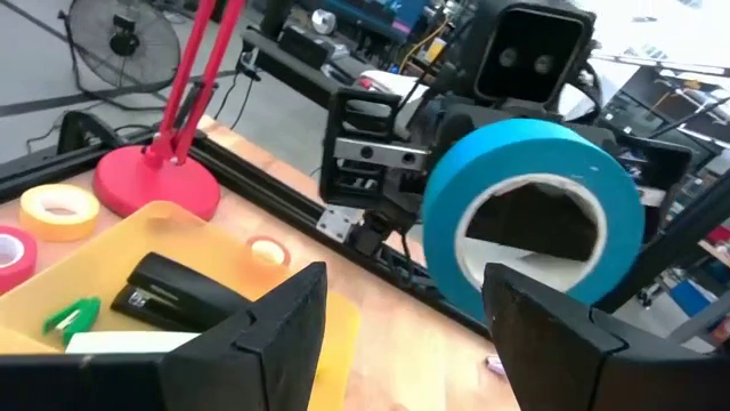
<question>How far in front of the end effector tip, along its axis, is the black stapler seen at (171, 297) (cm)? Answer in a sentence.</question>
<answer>Counting only the direction the gripper points, the black stapler seen at (171, 297) is ahead of the jaw tips by 18.8 cm.</answer>
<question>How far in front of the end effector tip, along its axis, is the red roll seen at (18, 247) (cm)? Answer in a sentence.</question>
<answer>Counting only the direction the gripper points, the red roll seen at (18, 247) is ahead of the jaw tips by 18.9 cm.</answer>
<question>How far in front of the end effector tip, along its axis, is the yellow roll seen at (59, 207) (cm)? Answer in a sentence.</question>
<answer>Counting only the direction the gripper points, the yellow roll seen at (59, 207) is ahead of the jaw tips by 25.3 cm.</answer>
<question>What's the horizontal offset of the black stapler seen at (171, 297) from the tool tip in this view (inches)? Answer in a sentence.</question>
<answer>Laterally, the black stapler seen at (171, 297) lies away from the gripper tips by 7.4 in to the left.</answer>
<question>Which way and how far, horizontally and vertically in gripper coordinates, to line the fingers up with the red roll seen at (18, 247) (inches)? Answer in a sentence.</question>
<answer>The sideways and vertical offset from the gripper's axis to the red roll seen at (18, 247) is 12.3 in to the left and 3.3 in down.</answer>
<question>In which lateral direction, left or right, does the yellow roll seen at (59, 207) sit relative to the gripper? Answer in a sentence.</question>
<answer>To line up with the yellow roll seen at (59, 207), the gripper must shift left.</answer>
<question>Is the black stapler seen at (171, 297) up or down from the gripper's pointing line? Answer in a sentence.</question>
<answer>To aim directly at the black stapler seen at (171, 297), the end effector must shift, in its own frame, down.</answer>
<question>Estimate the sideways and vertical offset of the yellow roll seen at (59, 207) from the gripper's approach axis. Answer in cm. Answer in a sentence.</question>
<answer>To center the yellow roll seen at (59, 207) on the tool axis, the gripper moves 32.5 cm to the left and 7.0 cm down.</answer>
